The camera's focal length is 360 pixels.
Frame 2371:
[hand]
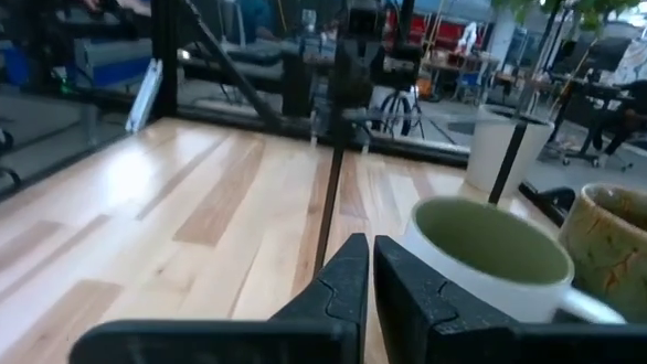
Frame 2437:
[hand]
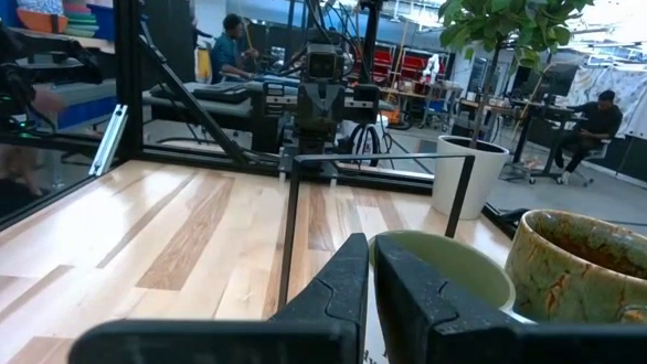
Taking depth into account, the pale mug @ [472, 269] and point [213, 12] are 520.0 centimeters apart.
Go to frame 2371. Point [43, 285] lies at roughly 28.9 centimeters from the camera.
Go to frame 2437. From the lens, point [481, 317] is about 5.7 centimeters away.
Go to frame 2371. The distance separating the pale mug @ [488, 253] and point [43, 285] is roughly 34.1 centimeters.
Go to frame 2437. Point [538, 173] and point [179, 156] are 507.8 centimeters apart.
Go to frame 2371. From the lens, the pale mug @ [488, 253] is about 24.2 centimeters away.
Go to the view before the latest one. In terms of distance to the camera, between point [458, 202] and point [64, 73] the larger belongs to point [64, 73].
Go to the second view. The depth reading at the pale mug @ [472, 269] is 24.0 centimeters.
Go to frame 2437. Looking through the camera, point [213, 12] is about 468.2 centimeters away.
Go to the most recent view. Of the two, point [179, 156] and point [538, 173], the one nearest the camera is point [179, 156].
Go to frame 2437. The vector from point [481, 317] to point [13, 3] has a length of 292.5 centimeters.
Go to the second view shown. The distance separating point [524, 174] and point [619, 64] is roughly 217.3 centimeters.
